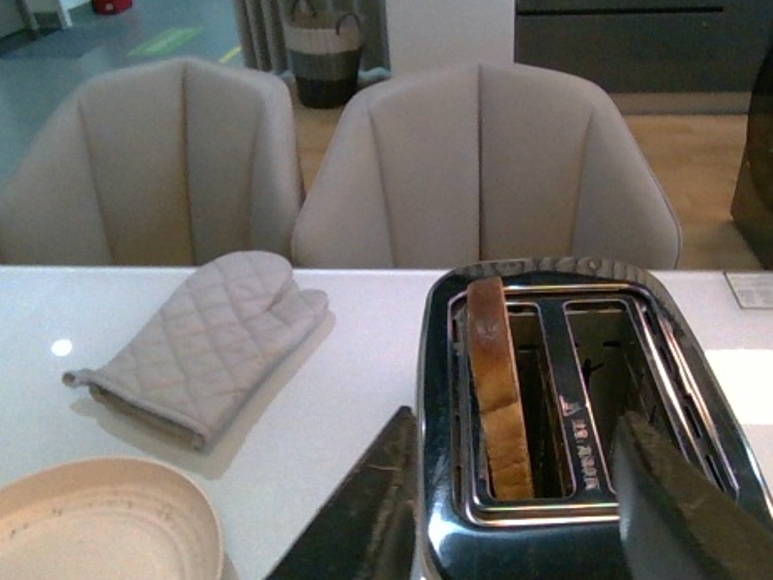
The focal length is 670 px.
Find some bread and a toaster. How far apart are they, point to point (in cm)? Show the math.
Bread: at (501, 383), depth ~ 29.8 cm
Toaster: at (578, 545), depth ~ 26.3 cm
Offset across the image ~ 6.6 cm
Depth offset = 29.8 - 26.3 = 3.5 cm
Total distance = sqrt(offset across the image**2 + depth offset**2) = sqrt(6.6**2 + 3.5**2) = 7.5 cm
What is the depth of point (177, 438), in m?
0.567
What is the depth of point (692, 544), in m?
0.073
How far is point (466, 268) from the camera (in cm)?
43.7
